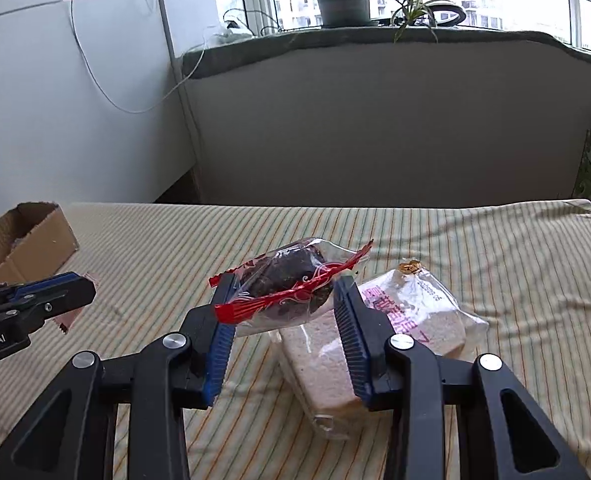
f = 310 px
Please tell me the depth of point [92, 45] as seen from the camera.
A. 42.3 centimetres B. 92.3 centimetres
A
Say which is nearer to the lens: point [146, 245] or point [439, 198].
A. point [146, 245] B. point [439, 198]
A
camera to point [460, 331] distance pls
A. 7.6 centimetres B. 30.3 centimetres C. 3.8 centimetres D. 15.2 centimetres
D
